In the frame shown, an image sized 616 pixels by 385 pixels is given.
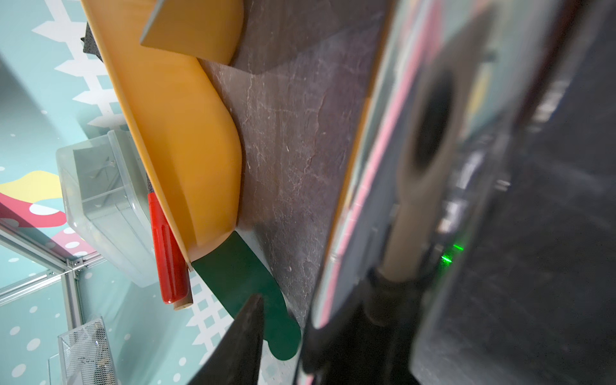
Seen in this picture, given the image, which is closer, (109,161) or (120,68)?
(120,68)

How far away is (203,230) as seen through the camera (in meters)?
0.214

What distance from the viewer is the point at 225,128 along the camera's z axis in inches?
6.81

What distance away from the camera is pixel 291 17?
0.098 meters

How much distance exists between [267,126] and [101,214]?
444mm

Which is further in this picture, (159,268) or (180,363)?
(180,363)

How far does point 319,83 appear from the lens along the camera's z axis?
9.7 cm

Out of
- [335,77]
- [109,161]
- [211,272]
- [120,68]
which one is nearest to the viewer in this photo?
[335,77]

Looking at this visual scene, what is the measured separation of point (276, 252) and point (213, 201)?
7.5 cm

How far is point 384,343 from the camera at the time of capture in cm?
6.6

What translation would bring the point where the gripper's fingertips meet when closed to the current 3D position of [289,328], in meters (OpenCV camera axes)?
(-0.014, 0.087, 0.129)

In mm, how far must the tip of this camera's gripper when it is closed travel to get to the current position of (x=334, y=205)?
49

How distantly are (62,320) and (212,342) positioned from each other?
0.450m

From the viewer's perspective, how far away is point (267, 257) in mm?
243

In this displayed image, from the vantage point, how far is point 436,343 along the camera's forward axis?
0.091 meters

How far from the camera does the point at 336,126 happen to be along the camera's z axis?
0.318ft

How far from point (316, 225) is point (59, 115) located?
2.080ft

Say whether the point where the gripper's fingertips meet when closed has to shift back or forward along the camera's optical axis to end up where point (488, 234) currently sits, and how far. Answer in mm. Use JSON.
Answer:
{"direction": "back", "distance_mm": 32}

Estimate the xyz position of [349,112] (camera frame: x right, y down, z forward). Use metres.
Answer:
(0.019, -0.029, 0.089)

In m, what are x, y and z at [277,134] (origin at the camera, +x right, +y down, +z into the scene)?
(-0.016, -0.031, 0.141)

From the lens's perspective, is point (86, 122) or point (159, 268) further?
point (86, 122)

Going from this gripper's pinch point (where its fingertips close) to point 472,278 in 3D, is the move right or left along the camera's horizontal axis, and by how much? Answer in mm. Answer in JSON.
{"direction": "right", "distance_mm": 55}

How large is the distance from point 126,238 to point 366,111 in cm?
57.8

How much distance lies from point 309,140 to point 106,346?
32.01 inches

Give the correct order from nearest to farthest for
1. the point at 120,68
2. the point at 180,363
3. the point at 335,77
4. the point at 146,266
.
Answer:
the point at 335,77
the point at 120,68
the point at 146,266
the point at 180,363

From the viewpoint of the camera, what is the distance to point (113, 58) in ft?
0.486

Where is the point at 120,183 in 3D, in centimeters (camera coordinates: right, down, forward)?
(-36.3, -0.6, 43.0)
